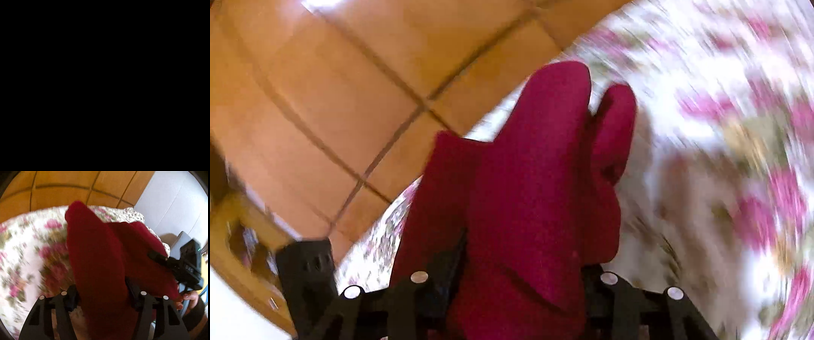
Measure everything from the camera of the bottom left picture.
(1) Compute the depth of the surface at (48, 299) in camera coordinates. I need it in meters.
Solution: 0.061m
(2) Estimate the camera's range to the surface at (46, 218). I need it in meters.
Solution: 0.218m
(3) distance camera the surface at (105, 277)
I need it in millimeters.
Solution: 86mm
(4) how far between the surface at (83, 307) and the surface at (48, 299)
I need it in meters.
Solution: 0.040m
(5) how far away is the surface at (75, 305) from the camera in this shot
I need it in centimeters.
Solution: 6.5cm
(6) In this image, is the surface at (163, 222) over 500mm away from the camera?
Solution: Yep
